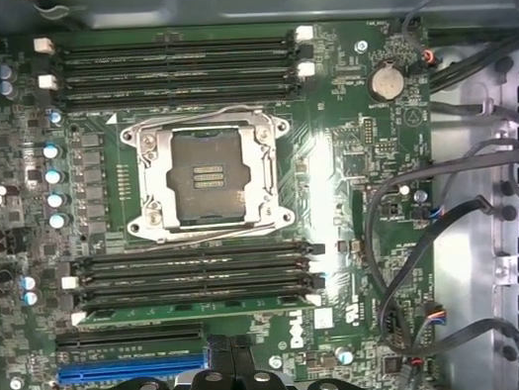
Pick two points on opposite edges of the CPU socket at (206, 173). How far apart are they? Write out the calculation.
Physical size ≈ 8.4 cm
Edge pixels: (139, 179), (276, 168)
Size in pixels = √((276 − 139)² + (179 − 168)²) = 137 px
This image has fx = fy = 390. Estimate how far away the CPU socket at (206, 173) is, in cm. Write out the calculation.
Depth = focal length × physical size / size in pixels = 390 × 8.4 / 137 = 23.9 cm
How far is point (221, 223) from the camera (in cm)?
24.1
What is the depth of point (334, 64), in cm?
23.9
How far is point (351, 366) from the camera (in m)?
0.25
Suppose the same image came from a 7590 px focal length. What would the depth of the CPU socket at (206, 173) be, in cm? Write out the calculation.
Depth = focal length × physical size / size in pixels = 7590 × 8.4 / 137 = 465.4 cm
